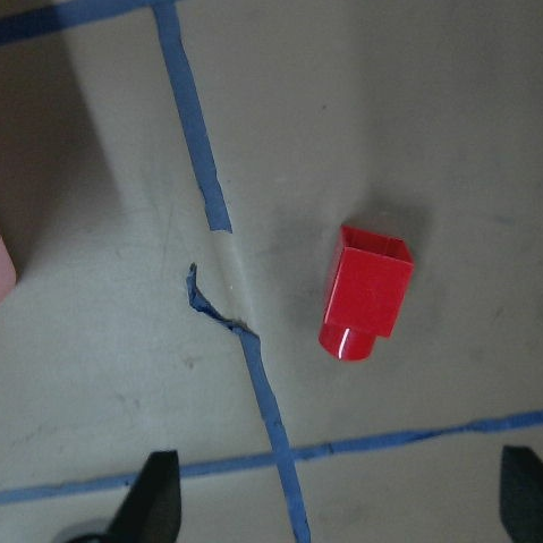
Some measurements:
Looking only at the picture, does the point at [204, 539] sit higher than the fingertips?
no
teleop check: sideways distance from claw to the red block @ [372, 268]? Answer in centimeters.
right: 1.9
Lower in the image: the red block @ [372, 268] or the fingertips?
the fingertips
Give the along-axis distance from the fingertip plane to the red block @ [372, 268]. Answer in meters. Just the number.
0.068
